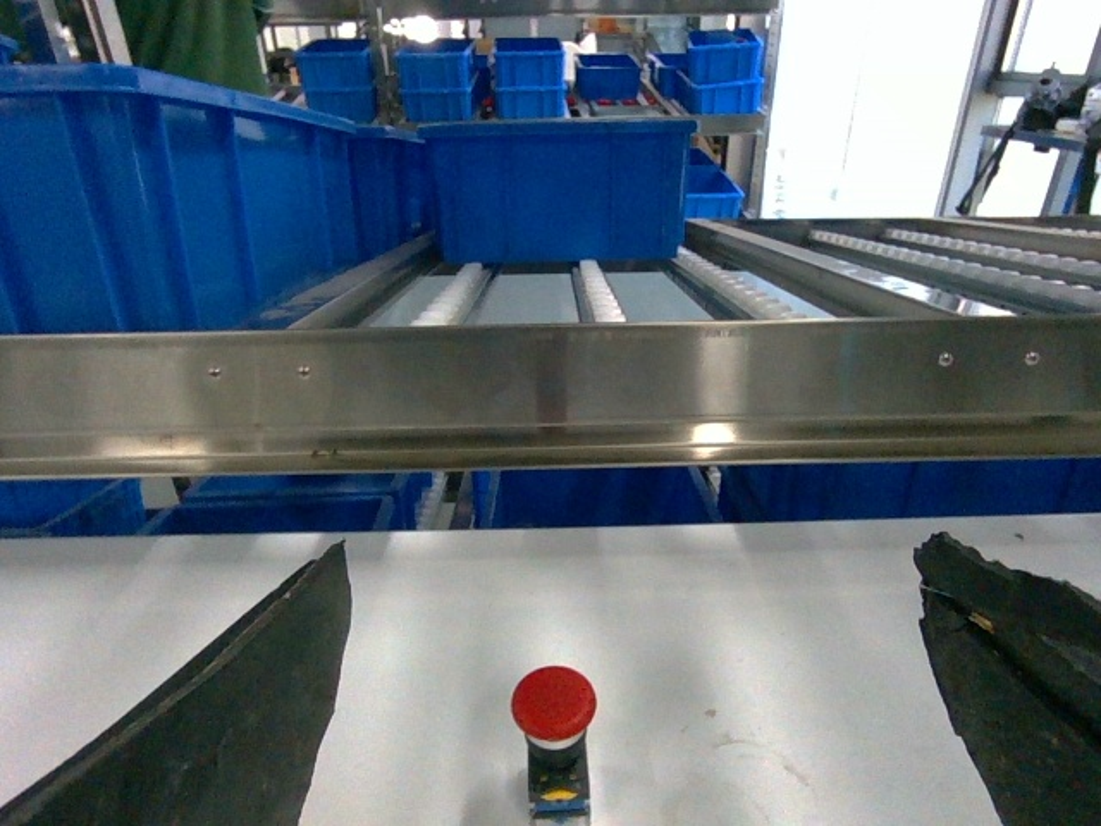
What is the depth value of the red cap?
309 millimeters.
For my lab report, what is the width of the red cap?
37 millimeters.
